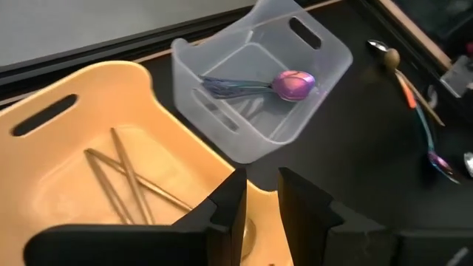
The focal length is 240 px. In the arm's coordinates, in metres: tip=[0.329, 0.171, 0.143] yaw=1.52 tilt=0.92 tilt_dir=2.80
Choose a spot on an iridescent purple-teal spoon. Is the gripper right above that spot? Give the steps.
Iridescent purple-teal spoon: pixel (293, 84)
Where the gripper would land: (197, 225)
Offset right in the image ~ 0.102 m
Offset up in the image ~ 0.172 m
Image right, in the arm's axes = (cos(yaw), sin(yaw)) = (cos(1.52), sin(1.52)) = (0.051, 0.999)
Image up, in the arm's axes = (-sin(yaw), cos(yaw)) = (-0.999, 0.051)
Move = offset right * image right + offset up * image up = 0.102 * (0.051, 0.999) + 0.172 * (-0.999, 0.051) = (-0.167, 0.111) m
Target = tip + move = (0.329, 0.171) + (-0.167, 0.111) = (0.162, 0.282) m
Distance to move = sqrt((-0.167)**2 + 0.111**2) = 0.201 m
Lined up (within 0.02 m)? 0.201 >= 0.02, so no
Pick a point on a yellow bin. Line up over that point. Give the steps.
Yellow bin: pixel (52, 193)
Where the gripper would land: (197, 225)
Offset right in the image ~ -0.123 m
Offset up in the image ~ 0.018 m
Image right, in the arm's axes = (cos(yaw), sin(yaw)) = (cos(1.52), sin(1.52)) = (0.051, 0.999)
Image up, in the arm's axes = (-sin(yaw), cos(yaw)) = (-0.999, 0.051)
Move = offset right * image right + offset up * image up = -0.123 * (0.051, 0.999) + 0.018 * (-0.999, 0.051) = (-0.024, -0.122) m
Target = tip + move = (0.329, 0.171) + (-0.024, -0.122) = (0.305, 0.049) m
Distance to move = sqrt((-0.024)**2 + (-0.122)**2) = 0.124 m
Lined up before the move (within 0.02 m)? 0.124 >= 0.02, so no
